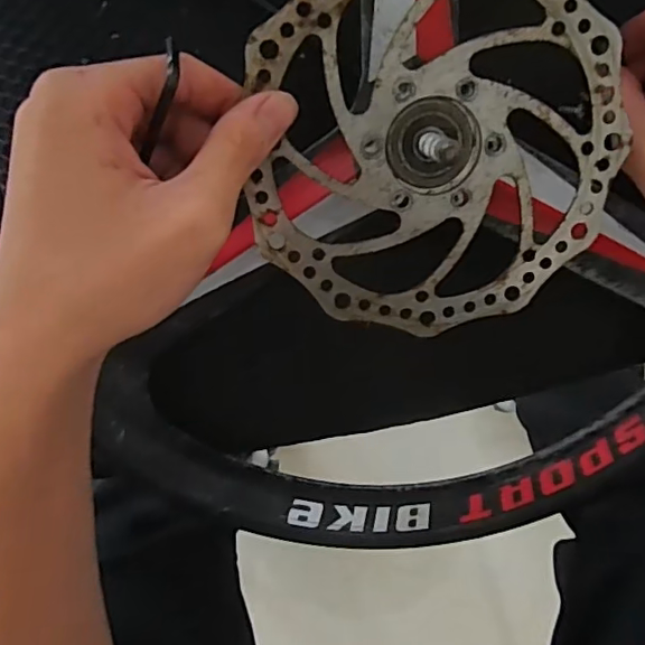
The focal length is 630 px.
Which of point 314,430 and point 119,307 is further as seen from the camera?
point 314,430

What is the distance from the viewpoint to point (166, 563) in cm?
39.7

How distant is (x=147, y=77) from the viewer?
0.206 meters

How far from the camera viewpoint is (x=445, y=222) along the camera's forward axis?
0.821 feet

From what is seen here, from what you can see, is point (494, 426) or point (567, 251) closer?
point (567, 251)

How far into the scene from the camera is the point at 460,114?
0.235m

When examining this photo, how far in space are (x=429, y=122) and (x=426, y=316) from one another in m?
0.079

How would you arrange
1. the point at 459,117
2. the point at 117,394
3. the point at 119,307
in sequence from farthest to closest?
the point at 117,394 > the point at 459,117 > the point at 119,307

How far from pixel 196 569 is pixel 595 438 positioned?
253 mm

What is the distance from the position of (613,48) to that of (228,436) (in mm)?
242

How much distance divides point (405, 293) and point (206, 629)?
273 mm

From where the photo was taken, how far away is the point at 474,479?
1.113ft

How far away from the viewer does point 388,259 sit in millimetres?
255

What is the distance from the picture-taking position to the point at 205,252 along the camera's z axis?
0.201m

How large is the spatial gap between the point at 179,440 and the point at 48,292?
0.469 ft

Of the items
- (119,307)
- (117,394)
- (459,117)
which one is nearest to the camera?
(119,307)

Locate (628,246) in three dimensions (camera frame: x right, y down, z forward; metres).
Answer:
(0.145, -0.036, 0.294)

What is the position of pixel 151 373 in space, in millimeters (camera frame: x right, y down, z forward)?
(-83, 25, 307)

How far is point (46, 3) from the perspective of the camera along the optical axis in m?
0.289

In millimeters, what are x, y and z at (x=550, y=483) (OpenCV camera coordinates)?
(120, 84, 336)

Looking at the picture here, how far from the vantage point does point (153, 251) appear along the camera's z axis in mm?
190

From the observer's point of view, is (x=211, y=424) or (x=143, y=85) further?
(x=211, y=424)

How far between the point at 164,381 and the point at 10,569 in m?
0.114
